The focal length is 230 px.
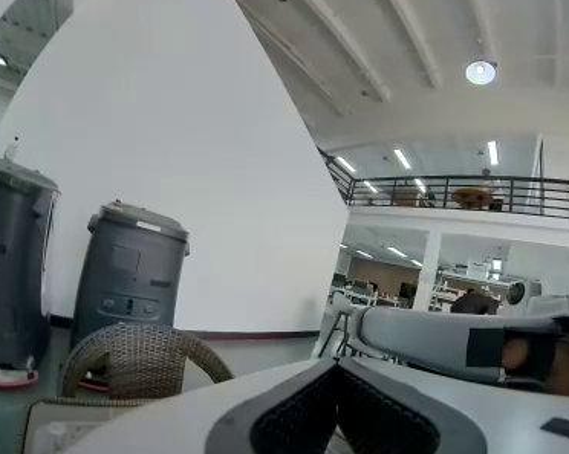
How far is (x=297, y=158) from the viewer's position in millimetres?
2711

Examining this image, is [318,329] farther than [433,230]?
No

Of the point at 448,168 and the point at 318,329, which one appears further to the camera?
the point at 448,168

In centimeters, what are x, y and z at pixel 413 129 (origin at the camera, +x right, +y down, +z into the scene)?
(310.8, -254.1, 498.4)

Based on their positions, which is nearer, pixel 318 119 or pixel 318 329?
pixel 318 329

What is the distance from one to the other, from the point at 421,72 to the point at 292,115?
14.417 ft

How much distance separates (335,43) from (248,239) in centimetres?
515.0

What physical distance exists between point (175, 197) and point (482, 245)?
547.5cm

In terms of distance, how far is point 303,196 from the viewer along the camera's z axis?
284.5 centimetres

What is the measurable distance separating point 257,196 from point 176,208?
0.81 m

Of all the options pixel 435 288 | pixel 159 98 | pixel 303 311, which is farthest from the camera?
pixel 435 288

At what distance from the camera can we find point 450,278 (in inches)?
147.85

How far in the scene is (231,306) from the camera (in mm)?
2371

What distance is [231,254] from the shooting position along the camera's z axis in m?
2.33

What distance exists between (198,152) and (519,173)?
25.327 feet

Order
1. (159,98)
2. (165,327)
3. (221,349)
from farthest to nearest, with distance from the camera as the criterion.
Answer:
(221,349) → (159,98) → (165,327)

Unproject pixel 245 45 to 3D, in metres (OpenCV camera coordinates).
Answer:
(-0.469, -1.859, 2.105)

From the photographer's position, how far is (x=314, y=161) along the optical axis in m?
2.89

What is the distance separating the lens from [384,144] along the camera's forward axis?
18.805 ft

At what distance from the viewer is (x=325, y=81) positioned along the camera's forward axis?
18.972 ft

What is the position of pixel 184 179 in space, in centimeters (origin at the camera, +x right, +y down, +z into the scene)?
(-86.0, -40.7, 196.6)

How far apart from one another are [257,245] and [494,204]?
15.161 ft

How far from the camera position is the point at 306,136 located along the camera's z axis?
9.061ft
